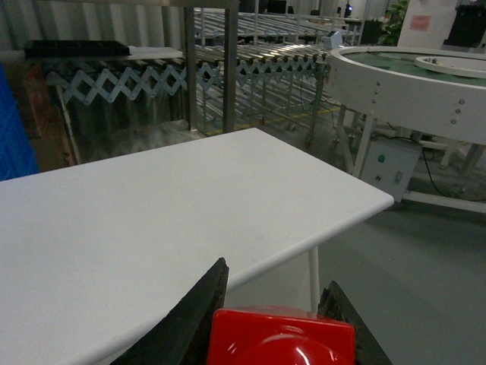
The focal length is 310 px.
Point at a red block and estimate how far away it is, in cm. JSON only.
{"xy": [281, 338], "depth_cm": 6.5}
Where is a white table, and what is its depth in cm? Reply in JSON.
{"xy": [137, 228], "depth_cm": 51.7}
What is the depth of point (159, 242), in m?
0.489
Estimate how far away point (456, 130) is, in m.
1.378
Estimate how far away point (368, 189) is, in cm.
65.5
